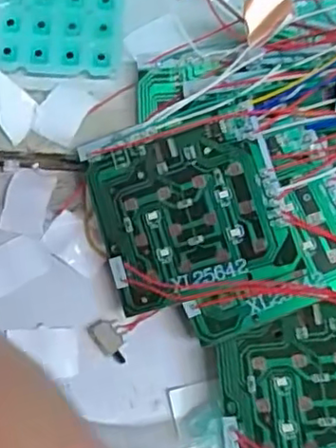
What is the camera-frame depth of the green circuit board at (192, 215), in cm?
24.4
